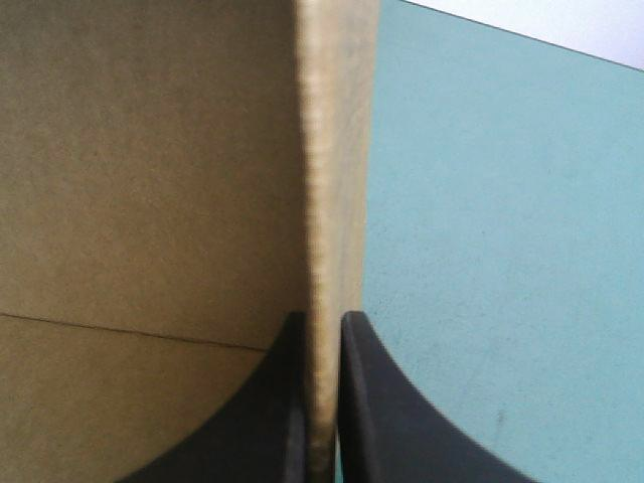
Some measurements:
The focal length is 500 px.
### How far does the surface at (549, 449) sit from the surface at (25, 427)? Roughly is fine.
About 35 cm

### The surface at (58, 464) — depth? Roughly is fine.
About 16 cm

### camera to the surface at (25, 427) distance pls
Roughly is fine.
About 17 cm

### If you measured straight from the surface at (123, 99) to the surface at (356, 378) with a ruler, what would you get? Roughly is fine.
About 14 cm

### What is the direct line distance between the surface at (145, 157) and the surface at (537, 268)? Roughly is fine.
About 34 cm

### Distance of the surface at (537, 268) from camera < 20 cm? True or false?
False

